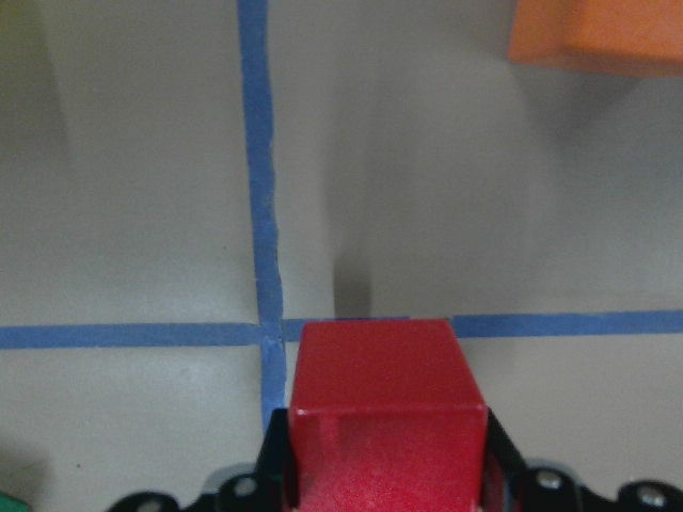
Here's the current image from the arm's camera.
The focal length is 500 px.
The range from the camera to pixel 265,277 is 18.7 cm.
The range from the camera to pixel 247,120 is 17.0 cm.
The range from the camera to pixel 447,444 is 12.5 cm.
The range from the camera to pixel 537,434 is 20.8 cm.
